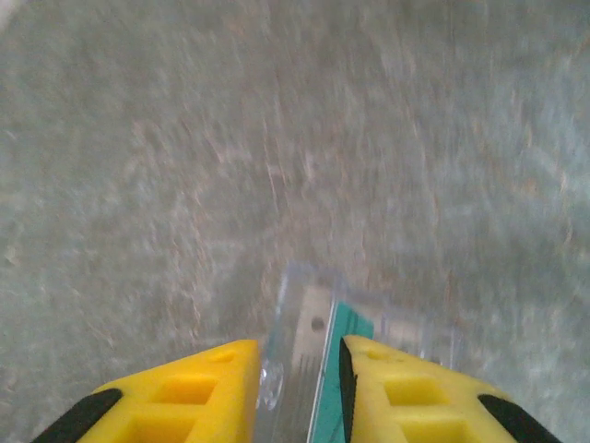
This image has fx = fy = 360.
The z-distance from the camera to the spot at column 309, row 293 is 25.1 cm.
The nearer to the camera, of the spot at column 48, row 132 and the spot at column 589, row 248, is the spot at column 589, row 248.
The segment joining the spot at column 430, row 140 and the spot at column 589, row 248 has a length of 13.2 cm.
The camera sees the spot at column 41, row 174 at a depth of 31.0 cm.
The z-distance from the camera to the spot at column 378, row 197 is 27.5 cm.
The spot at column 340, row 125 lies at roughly 30.4 cm from the camera.
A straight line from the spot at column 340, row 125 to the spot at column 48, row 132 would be 26.5 cm long.
